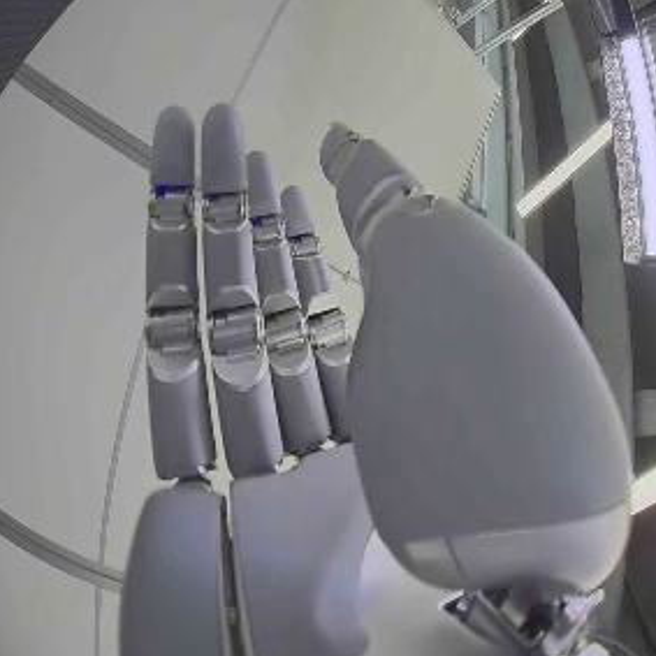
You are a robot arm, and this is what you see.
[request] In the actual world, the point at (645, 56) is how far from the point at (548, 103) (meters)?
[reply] I get 2.60 metres.
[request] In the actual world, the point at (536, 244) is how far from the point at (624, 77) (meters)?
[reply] I get 2.04 metres.
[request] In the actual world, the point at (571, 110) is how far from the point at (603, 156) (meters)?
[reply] I get 0.49 metres.
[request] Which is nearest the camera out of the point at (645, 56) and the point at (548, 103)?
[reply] The point at (645, 56) is closest.
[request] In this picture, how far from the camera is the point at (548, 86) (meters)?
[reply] About 2.04 metres.
